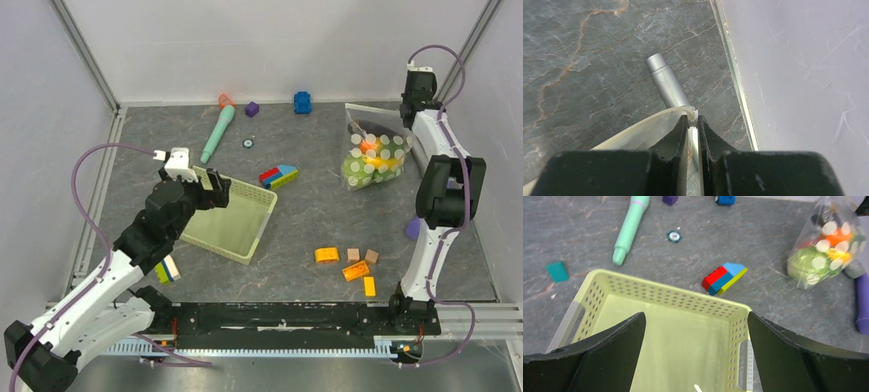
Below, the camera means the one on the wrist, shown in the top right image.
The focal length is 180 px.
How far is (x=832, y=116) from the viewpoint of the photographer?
22.3cm

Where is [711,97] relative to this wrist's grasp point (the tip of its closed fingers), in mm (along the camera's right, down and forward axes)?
(29, -19, 148)

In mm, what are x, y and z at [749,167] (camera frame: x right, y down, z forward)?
(10, 12, 32)

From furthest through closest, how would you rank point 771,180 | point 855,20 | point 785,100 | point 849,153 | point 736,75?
point 736,75, point 785,100, point 849,153, point 855,20, point 771,180

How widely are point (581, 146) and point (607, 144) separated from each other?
0.101 ft

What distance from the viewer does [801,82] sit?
0.246 meters

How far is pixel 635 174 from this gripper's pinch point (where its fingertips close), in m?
0.116

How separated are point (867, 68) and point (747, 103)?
0.176m

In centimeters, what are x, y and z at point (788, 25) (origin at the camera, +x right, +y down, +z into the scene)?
(12.5, -9.7, 23.4)

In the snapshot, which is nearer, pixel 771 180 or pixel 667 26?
pixel 771 180

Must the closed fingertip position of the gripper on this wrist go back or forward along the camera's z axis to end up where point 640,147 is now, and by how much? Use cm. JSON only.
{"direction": "forward", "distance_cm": 10.3}

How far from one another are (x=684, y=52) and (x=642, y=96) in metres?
0.095

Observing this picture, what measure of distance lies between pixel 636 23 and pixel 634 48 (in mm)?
36

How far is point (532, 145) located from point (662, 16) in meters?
0.237

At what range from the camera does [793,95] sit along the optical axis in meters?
0.263

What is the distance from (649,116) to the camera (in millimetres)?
253

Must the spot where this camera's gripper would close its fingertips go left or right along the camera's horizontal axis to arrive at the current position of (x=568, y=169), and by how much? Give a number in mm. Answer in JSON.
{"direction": "left", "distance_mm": 21}

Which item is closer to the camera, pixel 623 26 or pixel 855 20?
pixel 855 20

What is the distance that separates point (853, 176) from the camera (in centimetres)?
22.5

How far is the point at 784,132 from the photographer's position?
0.303 m

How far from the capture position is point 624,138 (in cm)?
24.4

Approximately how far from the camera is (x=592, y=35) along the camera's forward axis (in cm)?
23.0

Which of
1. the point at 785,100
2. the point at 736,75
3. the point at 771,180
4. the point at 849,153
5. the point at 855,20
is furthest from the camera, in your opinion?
the point at 736,75

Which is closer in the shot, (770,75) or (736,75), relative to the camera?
(770,75)

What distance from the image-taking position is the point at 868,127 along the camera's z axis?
0.634 ft

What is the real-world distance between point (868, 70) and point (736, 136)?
19.9 centimetres

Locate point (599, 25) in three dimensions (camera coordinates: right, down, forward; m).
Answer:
(-0.127, -0.097, 0.233)
